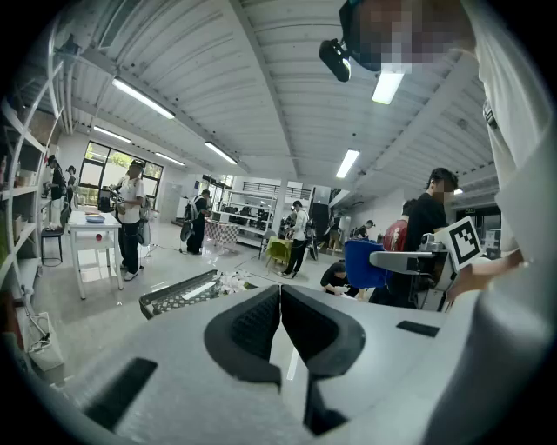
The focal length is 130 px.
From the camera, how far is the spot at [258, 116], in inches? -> 79.5
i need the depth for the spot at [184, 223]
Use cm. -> 262.0
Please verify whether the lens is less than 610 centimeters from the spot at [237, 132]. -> Yep.
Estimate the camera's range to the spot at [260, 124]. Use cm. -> 227.2
